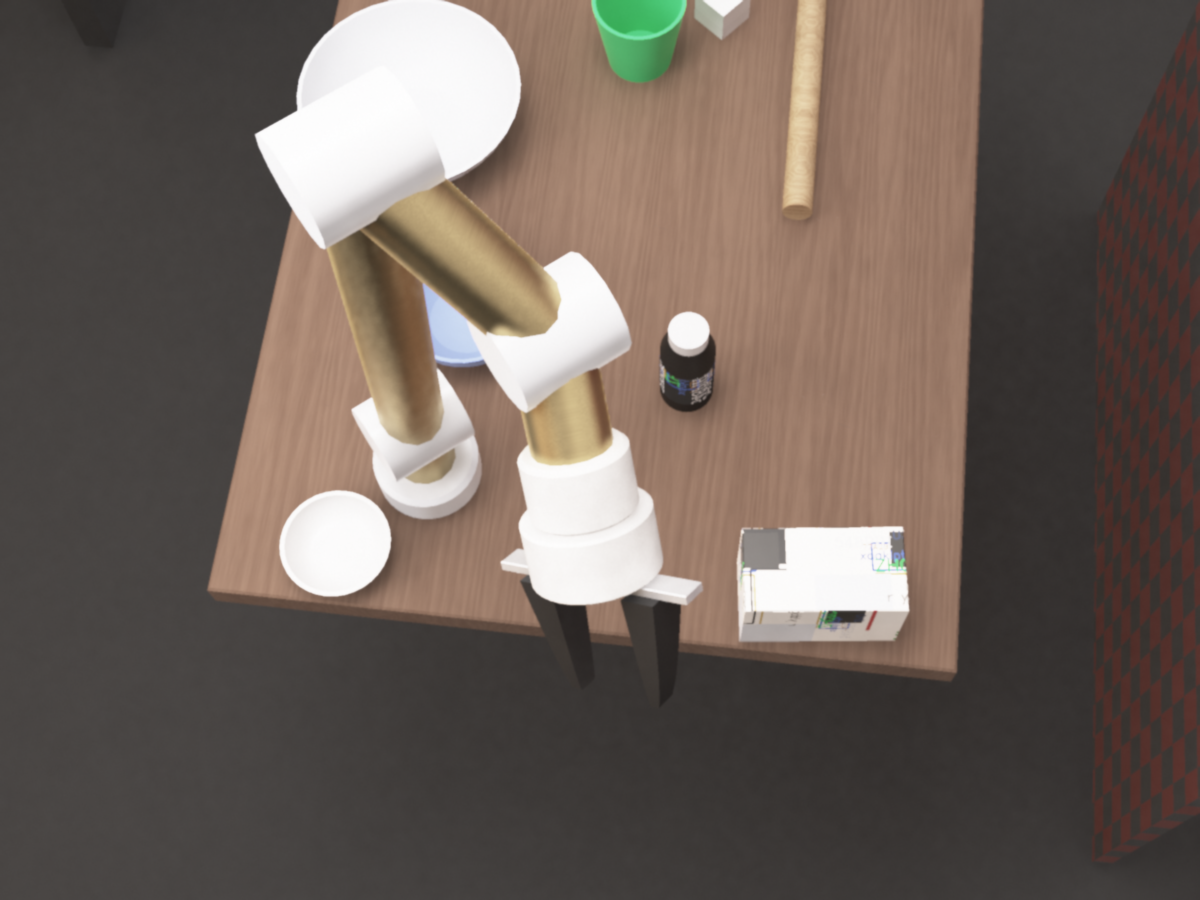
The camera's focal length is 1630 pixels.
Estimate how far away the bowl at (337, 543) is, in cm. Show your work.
Real size ~ 8.3 cm
Edges: (280, 543), (389, 543)
Size in the image = 389 - 280 = 109 px
Distance from the camera = focal length * real size / size in the image = 1630 * 8.3 / 109 = 124.1 cm
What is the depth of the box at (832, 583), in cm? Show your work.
Real size ~ 11.9 cm
Edges: (738, 585), (906, 583)
Size in the image = sqrt((906 - 738)**2 + (585 - 583)**2) = 168 px
Distance from the camera = focal length * real size / size in the image = 1630 * 11.9 / 168 = 115.5 cm
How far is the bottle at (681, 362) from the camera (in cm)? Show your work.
Real size ~ 4.1 cm
Edges: (660, 362), (714, 362)
Size in the image = 714 - 660 = 54 px
Distance from the camera = focal length * real size / size in the image = 1630 * 4.1 / 54 = 123.8 cm
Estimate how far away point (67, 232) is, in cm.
215.8
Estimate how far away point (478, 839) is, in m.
1.837
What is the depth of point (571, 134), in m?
1.401
